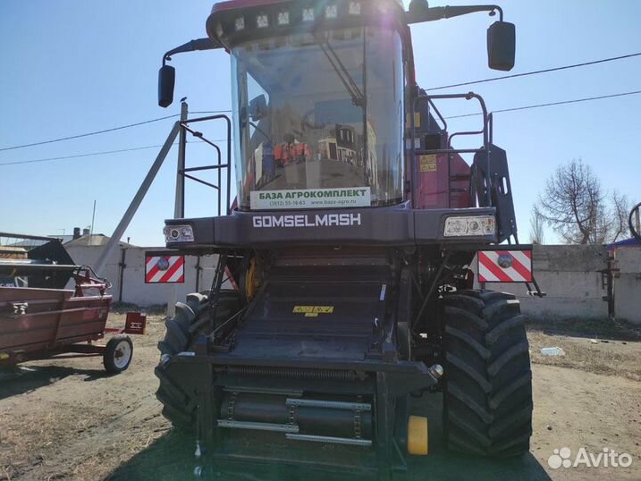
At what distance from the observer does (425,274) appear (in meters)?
4.19

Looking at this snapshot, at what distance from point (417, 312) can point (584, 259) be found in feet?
34.1

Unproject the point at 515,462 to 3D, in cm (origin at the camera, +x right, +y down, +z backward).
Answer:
(148, 168, -371)

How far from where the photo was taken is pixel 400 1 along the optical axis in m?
3.70

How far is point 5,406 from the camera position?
5.26 metres

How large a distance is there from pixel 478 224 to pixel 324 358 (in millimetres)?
1321

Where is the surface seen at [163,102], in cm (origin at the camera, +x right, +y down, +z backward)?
(-140, -123, -437)

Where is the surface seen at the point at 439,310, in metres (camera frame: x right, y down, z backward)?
(1.02, 0.60, -4.21)

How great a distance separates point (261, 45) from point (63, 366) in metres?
5.98

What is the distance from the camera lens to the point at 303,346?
131 inches

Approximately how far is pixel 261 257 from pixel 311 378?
4.51 ft

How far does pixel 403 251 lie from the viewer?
372 centimetres

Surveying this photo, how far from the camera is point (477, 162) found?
458 centimetres

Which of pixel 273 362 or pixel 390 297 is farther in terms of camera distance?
pixel 390 297

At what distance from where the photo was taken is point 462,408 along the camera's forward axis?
3.32 m

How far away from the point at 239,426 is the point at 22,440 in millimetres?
2414

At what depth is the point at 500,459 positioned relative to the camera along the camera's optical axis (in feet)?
12.1

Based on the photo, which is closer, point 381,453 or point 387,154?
point 381,453

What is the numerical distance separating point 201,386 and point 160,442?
1384 millimetres

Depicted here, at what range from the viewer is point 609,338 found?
10.5 metres
